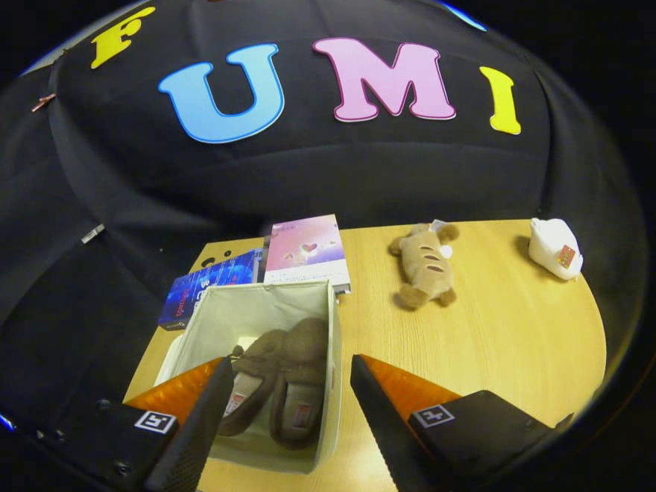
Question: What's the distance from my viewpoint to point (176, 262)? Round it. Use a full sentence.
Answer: Point (176, 262) appears at a camera distance of 87 cm.

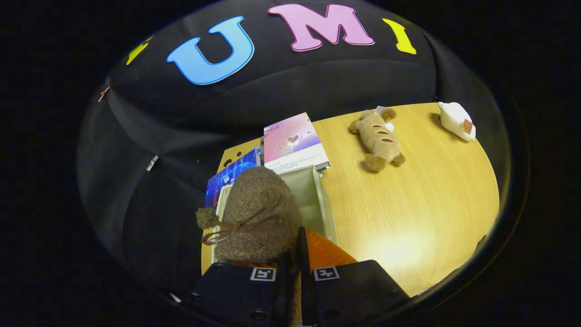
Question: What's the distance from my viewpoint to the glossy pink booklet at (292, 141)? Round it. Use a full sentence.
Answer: The glossy pink booklet at (292, 141) appears at a camera distance of 39 cm.

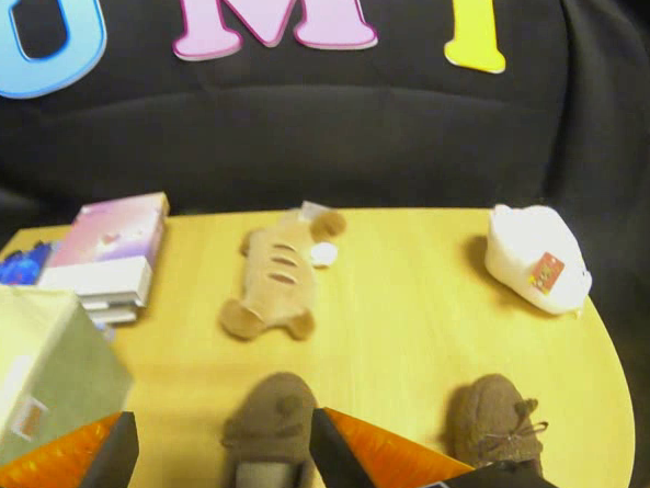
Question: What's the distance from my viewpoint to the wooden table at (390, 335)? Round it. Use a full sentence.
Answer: The wooden table at (390, 335) appears at a camera distance of 45 cm.

